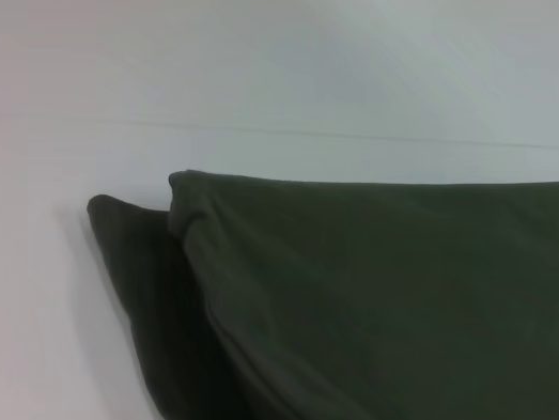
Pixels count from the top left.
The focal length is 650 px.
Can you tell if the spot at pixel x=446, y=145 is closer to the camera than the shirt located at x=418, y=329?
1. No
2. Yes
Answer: 1
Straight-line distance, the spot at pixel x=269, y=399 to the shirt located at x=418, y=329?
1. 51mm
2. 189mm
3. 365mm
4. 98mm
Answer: 4
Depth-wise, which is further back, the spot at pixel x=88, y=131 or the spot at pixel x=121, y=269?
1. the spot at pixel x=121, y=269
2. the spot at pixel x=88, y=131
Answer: 2
